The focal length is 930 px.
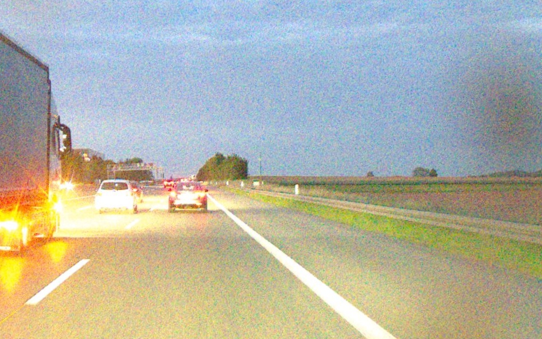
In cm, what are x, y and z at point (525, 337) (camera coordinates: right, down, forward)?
(250, 158, 931)

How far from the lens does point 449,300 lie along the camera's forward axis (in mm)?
12216

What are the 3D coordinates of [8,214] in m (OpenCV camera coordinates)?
(-5.00, 0.81, 17.32)

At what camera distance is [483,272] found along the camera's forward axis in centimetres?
1602

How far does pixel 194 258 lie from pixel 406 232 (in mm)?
9283

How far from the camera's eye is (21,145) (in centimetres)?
1801

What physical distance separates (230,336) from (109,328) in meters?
1.31

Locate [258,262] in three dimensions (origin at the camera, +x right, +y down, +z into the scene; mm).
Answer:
(-233, 1673, 17546)

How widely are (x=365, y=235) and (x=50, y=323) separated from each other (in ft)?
57.9

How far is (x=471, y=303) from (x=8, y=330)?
5.83 m

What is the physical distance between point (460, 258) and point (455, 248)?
77.0 inches

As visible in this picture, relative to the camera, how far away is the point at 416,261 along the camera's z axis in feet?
59.3

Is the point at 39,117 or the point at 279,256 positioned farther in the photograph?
the point at 39,117

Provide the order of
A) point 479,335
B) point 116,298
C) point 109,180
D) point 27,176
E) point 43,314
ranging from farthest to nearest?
1. point 109,180
2. point 27,176
3. point 116,298
4. point 43,314
5. point 479,335

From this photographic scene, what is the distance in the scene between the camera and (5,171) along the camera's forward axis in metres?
16.6

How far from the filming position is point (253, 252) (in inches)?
787

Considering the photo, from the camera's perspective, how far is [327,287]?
44.3 feet

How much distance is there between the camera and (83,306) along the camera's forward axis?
36.1 ft

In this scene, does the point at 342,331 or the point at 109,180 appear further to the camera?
the point at 109,180

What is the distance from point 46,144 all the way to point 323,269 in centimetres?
815

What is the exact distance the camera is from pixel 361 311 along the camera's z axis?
10.9 meters

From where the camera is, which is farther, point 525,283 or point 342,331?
point 525,283

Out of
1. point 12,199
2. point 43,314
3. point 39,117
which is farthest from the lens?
point 39,117
